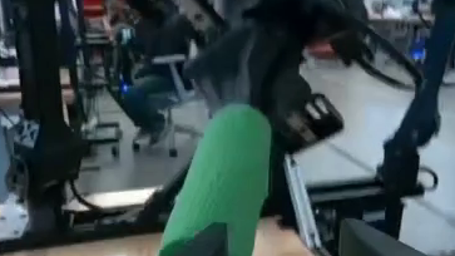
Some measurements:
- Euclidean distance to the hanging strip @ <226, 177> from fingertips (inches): 2.6
